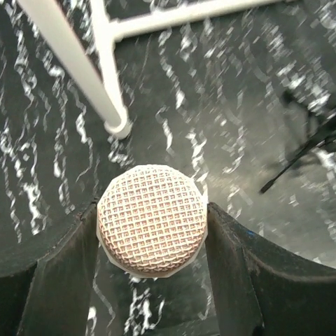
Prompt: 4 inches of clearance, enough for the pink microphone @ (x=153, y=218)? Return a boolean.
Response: True

